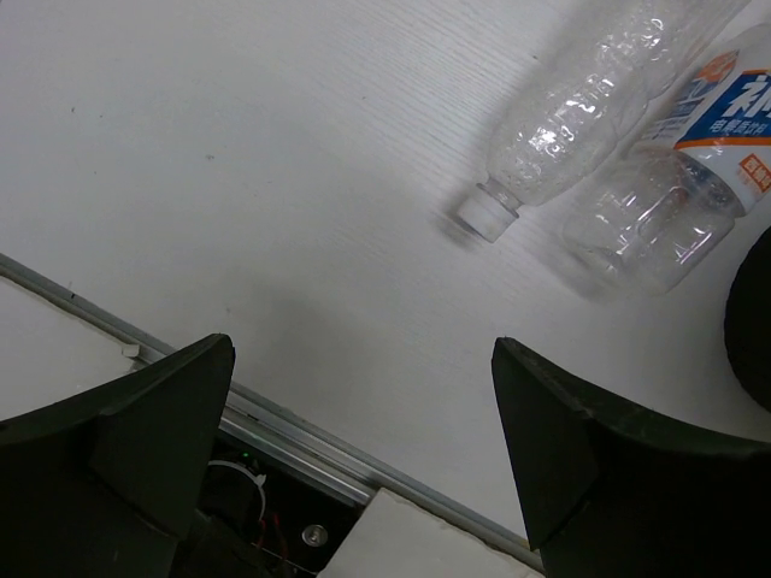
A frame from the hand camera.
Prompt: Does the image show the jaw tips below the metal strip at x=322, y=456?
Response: No

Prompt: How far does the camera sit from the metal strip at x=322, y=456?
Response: About 36.1 cm

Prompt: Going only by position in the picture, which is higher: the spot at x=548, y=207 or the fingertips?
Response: The spot at x=548, y=207

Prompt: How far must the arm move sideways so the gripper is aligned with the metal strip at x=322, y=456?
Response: 3.6 cm left

